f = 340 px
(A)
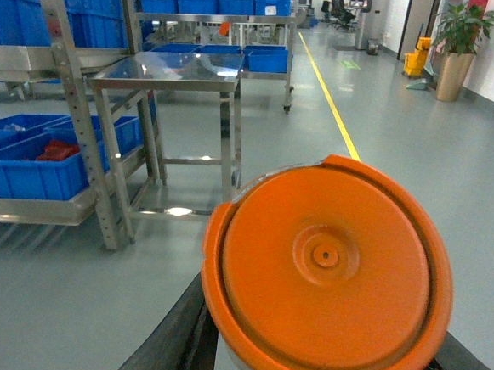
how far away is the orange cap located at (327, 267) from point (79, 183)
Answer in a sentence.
The segment joining point (79, 183) and the orange cap located at (327, 267) has a length of 146.6 centimeters.
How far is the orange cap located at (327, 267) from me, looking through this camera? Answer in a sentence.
In this image, the depth of the orange cap located at (327, 267) is roughly 6.7 centimeters.
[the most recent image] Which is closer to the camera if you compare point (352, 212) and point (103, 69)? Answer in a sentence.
Comparing how far point (352, 212) and point (103, 69) are from the camera, the nearer is point (352, 212).
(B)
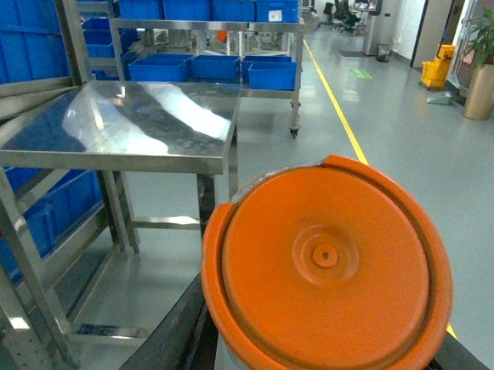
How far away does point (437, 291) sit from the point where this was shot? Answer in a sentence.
In this image, the depth of point (437, 291) is roughly 6.3 centimeters.
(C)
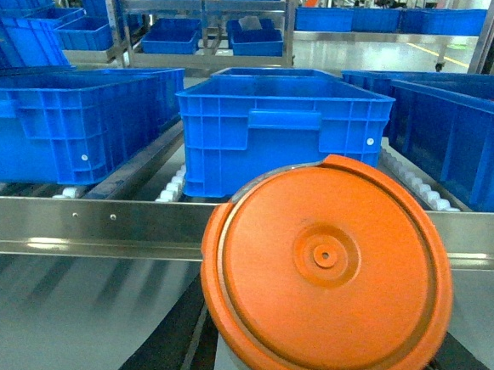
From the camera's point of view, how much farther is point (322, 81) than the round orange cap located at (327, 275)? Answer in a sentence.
The depth of point (322, 81) minus the depth of the round orange cap located at (327, 275) comes out to 81.1 centimeters.
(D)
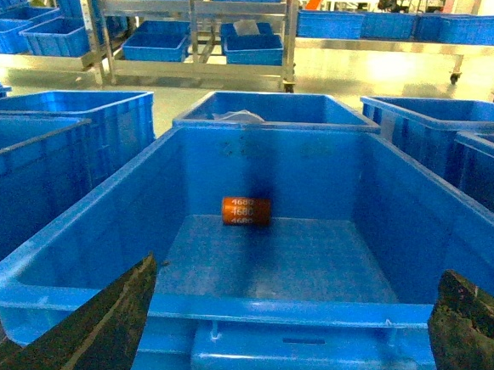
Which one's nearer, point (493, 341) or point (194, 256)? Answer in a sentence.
Between point (493, 341) and point (194, 256), the one more in the foreground is point (493, 341).
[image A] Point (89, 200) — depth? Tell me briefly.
The distance from the camera to point (89, 200) is 139.8 centimeters.
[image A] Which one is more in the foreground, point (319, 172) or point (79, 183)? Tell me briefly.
Depth-wise, of point (319, 172) and point (79, 183), the nearer is point (319, 172).
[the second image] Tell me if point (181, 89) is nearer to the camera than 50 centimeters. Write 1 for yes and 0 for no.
0
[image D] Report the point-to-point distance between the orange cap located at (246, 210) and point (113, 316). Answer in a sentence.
The segment joining the orange cap located at (246, 210) and point (113, 316) has a length of 46.3 centimeters.
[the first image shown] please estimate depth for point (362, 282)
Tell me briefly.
Looking through the camera, point (362, 282) is about 6.6 centimeters away.
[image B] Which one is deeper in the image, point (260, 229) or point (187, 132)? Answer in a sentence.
As for point (187, 132) and point (260, 229), the farther away is point (187, 132).
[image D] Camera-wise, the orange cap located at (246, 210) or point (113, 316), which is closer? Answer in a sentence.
Of the two, the orange cap located at (246, 210) and point (113, 316), the one nearest the camera is point (113, 316).
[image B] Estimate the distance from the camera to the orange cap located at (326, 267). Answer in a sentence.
From where the picture was taken, the orange cap located at (326, 267) is about 6.7 centimeters away.
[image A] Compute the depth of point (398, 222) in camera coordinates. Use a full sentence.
The distance from the camera to point (398, 222) comes out to 6.7 centimeters.
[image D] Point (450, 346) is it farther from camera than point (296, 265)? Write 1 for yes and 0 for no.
0
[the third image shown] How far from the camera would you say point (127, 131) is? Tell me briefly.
Point (127, 131) has a depth from the camera of 72.3 centimeters.
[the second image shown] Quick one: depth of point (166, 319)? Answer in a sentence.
Seen from the camera, point (166, 319) lies at a depth of 7.3 centimeters.
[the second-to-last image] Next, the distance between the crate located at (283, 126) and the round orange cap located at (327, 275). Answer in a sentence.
The distance separating the crate located at (283, 126) and the round orange cap located at (327, 275) is roughly 43.8 centimeters.
